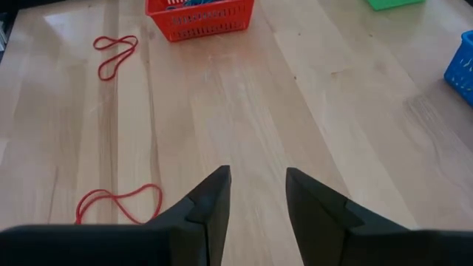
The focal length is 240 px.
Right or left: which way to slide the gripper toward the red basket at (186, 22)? left
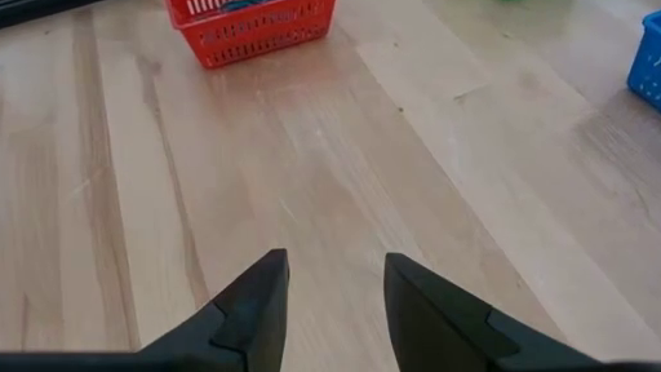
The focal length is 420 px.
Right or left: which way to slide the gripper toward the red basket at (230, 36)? left
